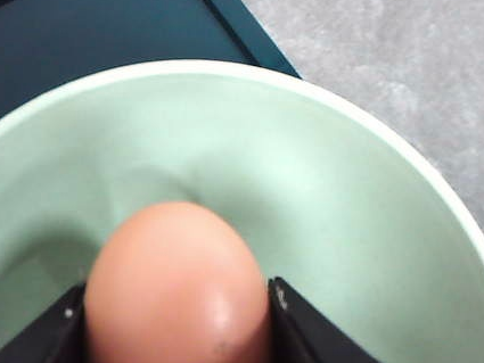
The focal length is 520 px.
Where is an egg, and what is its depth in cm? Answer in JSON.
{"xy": [177, 304], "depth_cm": 10.0}
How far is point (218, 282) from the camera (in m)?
0.104
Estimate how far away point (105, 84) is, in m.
0.117
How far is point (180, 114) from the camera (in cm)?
13.1
